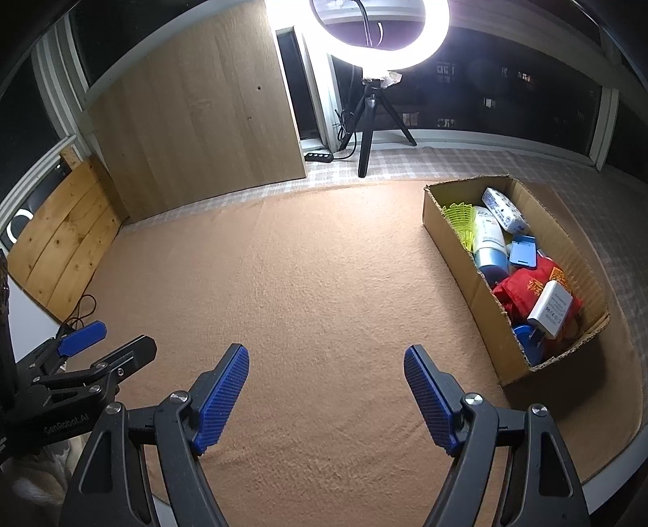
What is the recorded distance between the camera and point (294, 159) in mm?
454

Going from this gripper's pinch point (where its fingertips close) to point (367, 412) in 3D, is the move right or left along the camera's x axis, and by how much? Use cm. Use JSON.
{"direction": "right", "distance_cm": 4.0}

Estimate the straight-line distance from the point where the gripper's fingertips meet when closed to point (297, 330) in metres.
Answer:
0.161

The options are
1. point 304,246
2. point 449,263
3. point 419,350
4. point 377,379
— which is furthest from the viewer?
point 304,246

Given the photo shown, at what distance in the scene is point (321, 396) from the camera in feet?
0.768

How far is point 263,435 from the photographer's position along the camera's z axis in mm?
217

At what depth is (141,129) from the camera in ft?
1.272

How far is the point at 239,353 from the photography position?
3.97 inches

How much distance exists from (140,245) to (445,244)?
64.0cm

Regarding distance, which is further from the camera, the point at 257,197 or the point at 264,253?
the point at 257,197

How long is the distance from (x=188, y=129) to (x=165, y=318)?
39.3 centimetres

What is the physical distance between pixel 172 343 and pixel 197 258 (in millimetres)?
161

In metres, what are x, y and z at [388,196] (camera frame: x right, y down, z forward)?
(0.106, -0.141, 0.394)

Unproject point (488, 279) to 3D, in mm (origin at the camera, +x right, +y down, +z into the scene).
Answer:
(184, -1, 239)

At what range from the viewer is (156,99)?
341mm

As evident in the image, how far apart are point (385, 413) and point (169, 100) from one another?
66.1cm

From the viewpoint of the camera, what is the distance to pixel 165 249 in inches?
17.58

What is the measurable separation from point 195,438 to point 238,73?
527mm

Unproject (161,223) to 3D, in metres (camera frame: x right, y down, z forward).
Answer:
(-0.413, -0.145, 0.520)

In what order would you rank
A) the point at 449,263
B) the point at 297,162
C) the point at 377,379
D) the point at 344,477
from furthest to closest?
the point at 297,162 → the point at 449,263 → the point at 377,379 → the point at 344,477

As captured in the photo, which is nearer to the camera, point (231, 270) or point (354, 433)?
point (354, 433)

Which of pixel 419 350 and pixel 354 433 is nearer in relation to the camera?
pixel 419 350

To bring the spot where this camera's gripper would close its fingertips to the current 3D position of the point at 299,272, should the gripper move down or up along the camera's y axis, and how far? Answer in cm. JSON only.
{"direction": "up", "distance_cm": 4.8}

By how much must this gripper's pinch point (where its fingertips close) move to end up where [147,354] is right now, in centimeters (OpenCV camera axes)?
(-12.2, 1.3, 0.3)

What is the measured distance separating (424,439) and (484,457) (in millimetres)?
184

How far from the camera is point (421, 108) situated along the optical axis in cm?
46.2

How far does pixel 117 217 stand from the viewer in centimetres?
57.6
